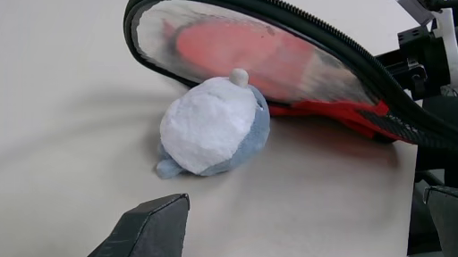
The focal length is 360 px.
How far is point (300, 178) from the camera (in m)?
0.268
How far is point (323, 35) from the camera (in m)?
0.168
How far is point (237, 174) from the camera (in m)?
0.256
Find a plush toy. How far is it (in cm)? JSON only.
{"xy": [215, 128], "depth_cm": 21.4}
